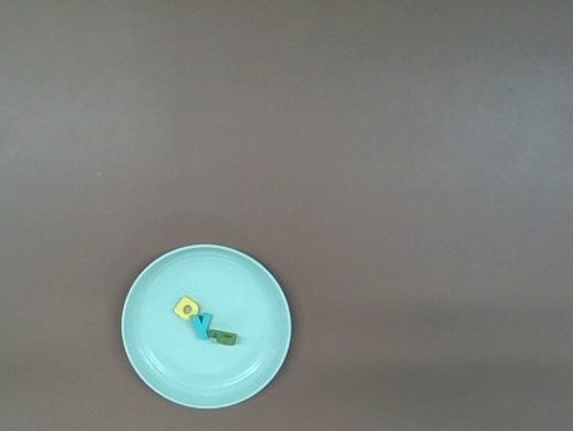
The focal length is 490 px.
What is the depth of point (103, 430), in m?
0.62
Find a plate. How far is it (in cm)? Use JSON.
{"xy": [198, 372], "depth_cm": 60.1}
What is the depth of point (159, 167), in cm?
56.3
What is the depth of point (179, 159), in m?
0.56
